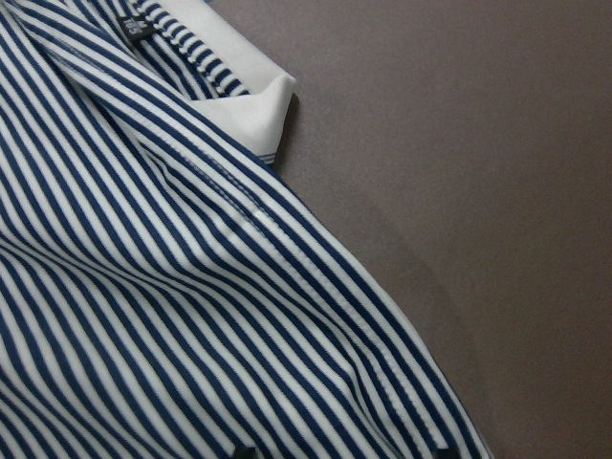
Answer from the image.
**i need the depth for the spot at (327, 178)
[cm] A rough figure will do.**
roughly 19cm

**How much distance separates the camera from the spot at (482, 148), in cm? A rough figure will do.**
roughly 19cm

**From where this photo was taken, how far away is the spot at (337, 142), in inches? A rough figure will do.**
roughly 8in

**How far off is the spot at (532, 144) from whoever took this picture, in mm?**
roughly 191mm

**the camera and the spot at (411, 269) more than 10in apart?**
no

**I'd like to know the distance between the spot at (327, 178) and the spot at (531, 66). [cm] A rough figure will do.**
roughly 11cm

